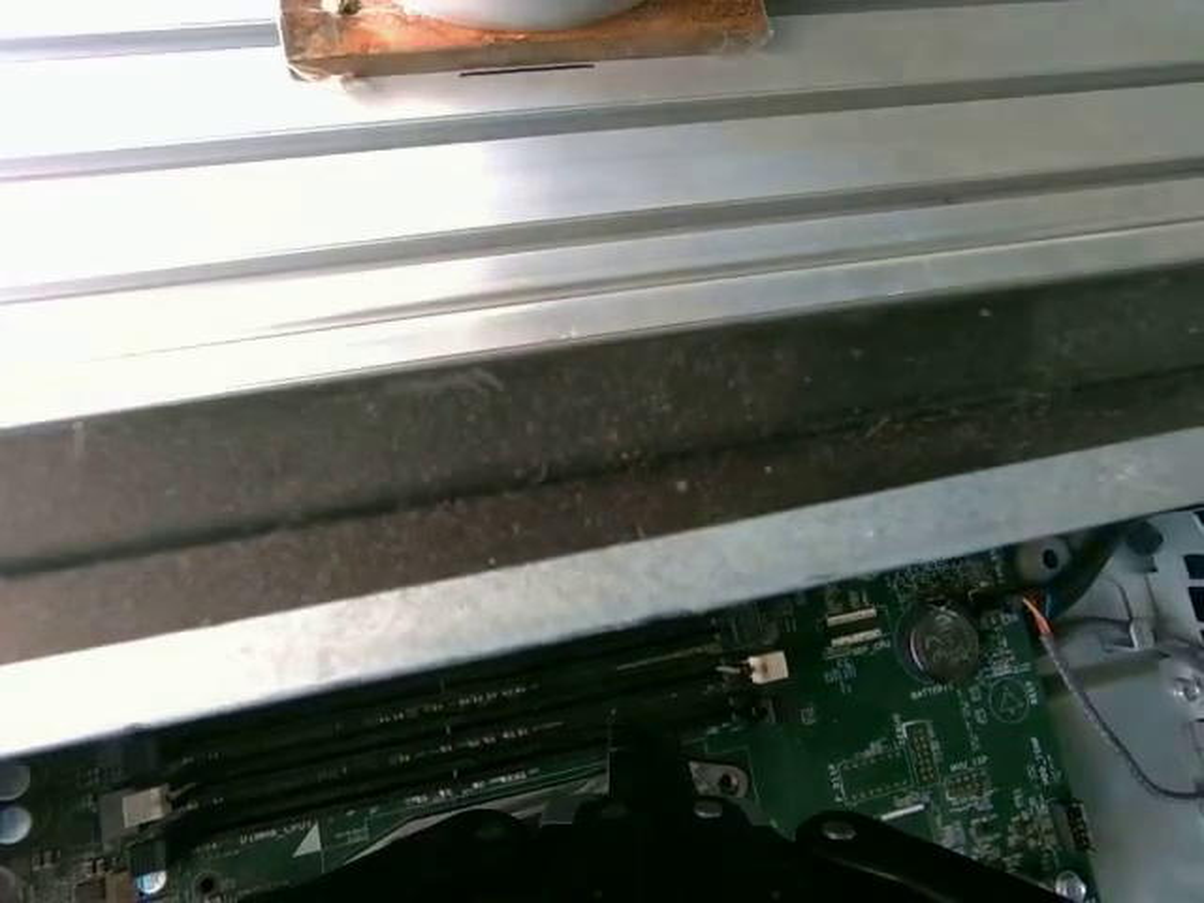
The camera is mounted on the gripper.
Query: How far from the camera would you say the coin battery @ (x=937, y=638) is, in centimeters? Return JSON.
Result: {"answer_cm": 20.0}
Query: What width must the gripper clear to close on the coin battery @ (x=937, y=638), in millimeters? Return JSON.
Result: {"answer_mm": 24}
